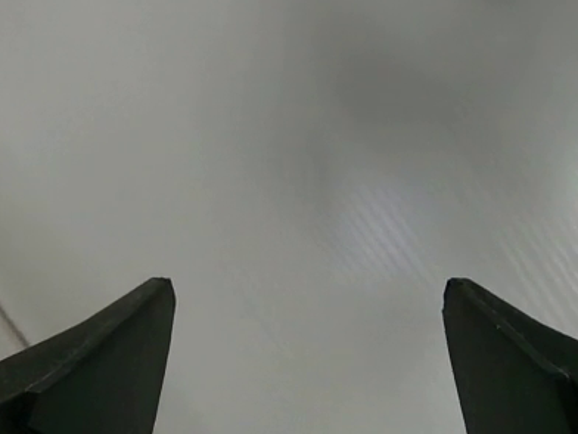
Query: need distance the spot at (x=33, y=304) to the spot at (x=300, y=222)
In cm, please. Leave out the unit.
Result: 20.6
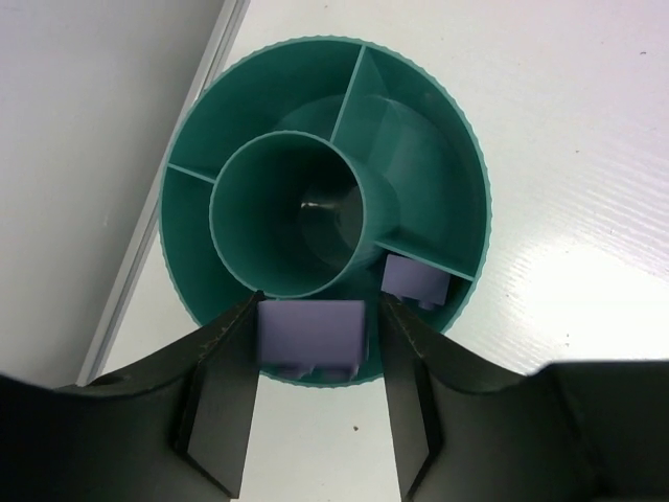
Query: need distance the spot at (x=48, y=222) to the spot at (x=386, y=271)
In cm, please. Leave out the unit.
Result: 27.8
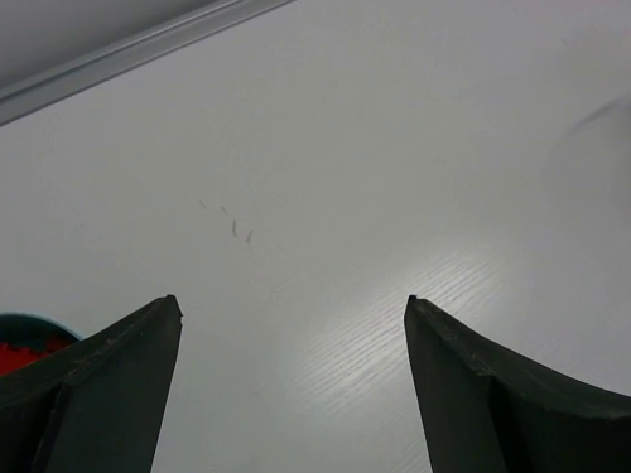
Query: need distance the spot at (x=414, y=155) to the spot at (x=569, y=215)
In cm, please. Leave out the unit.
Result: 17.3
